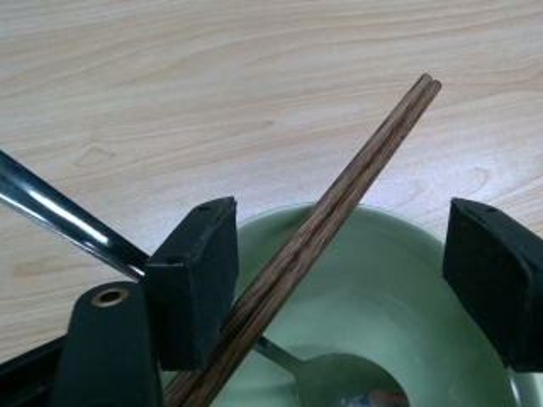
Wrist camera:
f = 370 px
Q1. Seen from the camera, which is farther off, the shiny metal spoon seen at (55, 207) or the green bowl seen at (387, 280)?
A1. the green bowl

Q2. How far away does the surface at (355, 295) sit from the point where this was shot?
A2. 15.7cm

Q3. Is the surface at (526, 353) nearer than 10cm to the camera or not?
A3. yes

